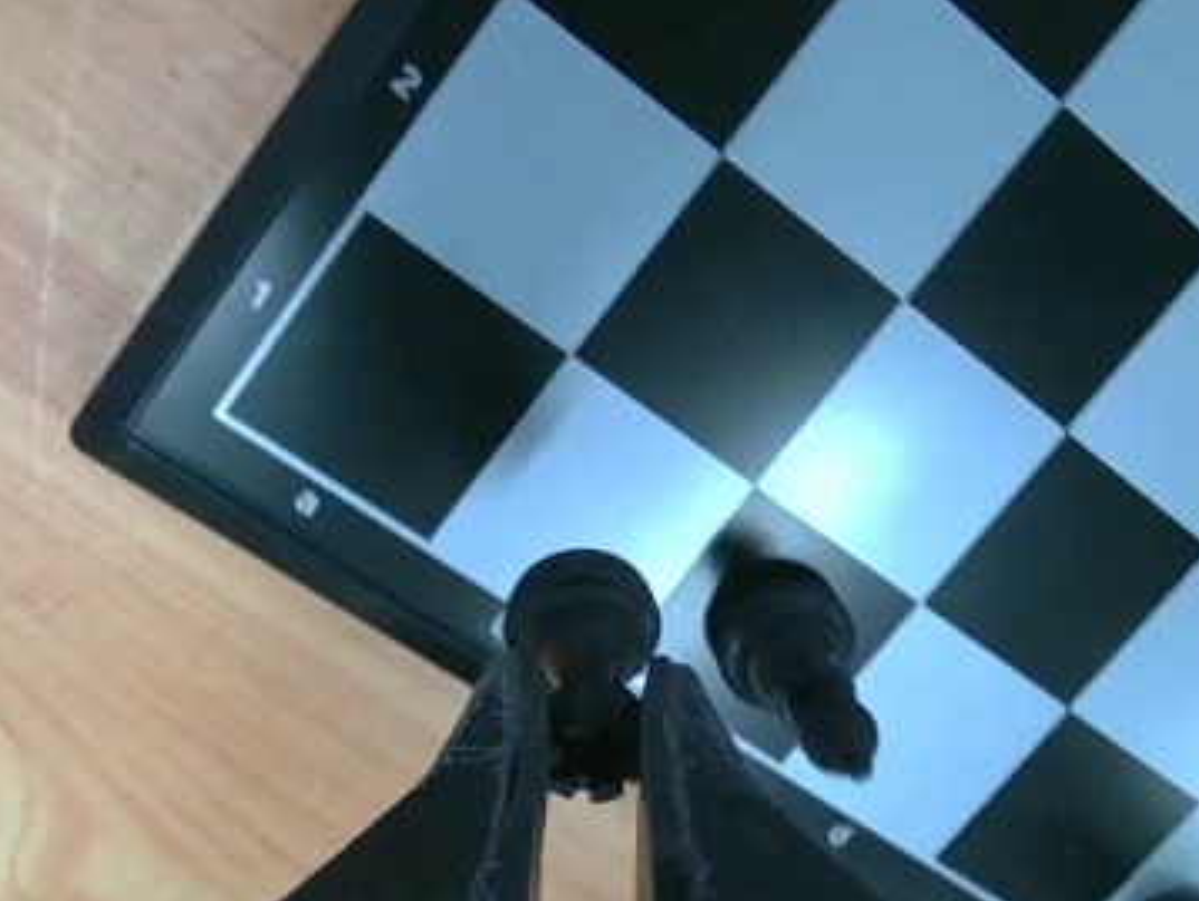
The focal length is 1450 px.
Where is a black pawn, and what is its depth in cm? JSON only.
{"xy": [785, 638], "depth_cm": 19.6}
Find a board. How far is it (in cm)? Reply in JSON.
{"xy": [1150, 172], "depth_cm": 19.0}
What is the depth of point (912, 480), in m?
0.201
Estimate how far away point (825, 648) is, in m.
0.197
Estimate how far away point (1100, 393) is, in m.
0.200
